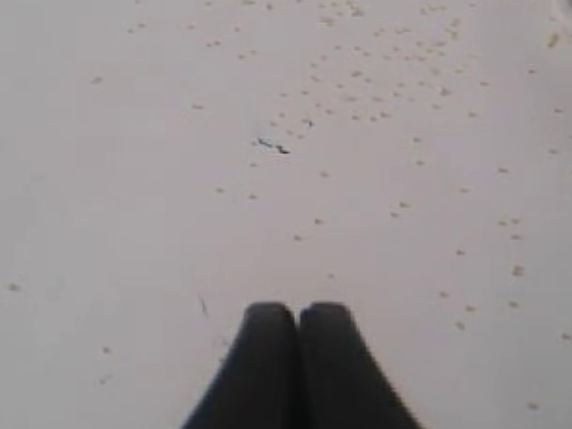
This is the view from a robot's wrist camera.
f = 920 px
**Question:** Is pixel (x=89, y=398) nearer the camera than pixel (x=10, y=21) is?
**Answer:** Yep.

**Question:** Between pixel (x=19, y=325) and pixel (x=454, y=17), which is at greater depth? Reply in plain English.
**Answer:** Pixel (x=454, y=17), I'd say.

**Question:** Between pixel (x=10, y=21) and pixel (x=19, y=325), how far is it? Reply in plain English.
**Answer:** It's about 0.160 m.

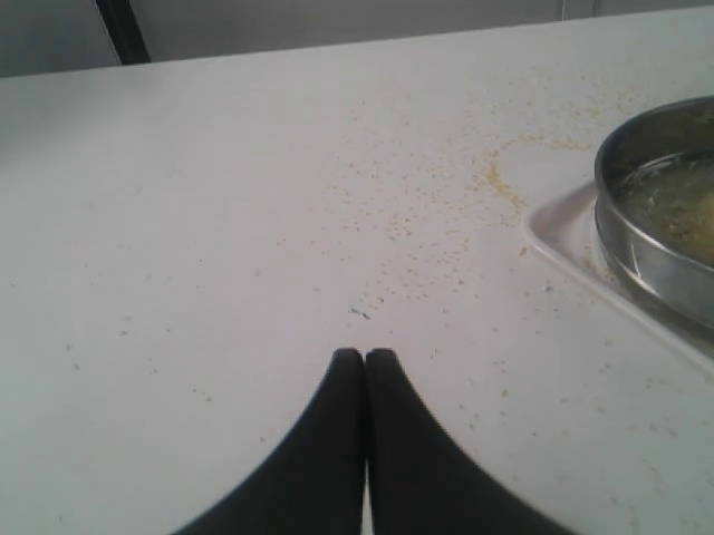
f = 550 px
**Question:** Is pixel (x=103, y=284) nearer the camera than pixel (x=502, y=509) is?
**Answer:** Nope.

**Question:** Between pixel (x=666, y=440) and pixel (x=364, y=383), which is at greater depth? Reply in plain English.
**Answer:** Pixel (x=666, y=440), I'd say.

**Question:** Between pixel (x=221, y=478) and pixel (x=666, y=440), how far is it? Reply in plain English.
**Answer:** It's about 0.207 m.

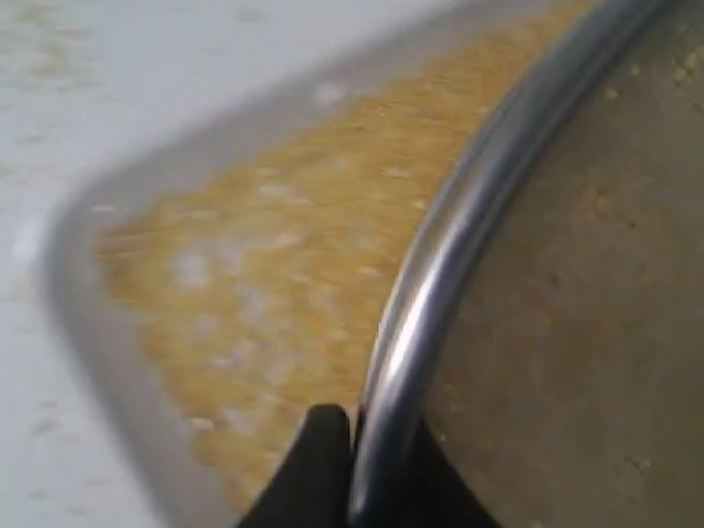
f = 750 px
**Question:** Between pixel (x=87, y=11) and pixel (x=312, y=215), how far is it? Reply in plain English.
**Answer:** It's about 0.075 m.

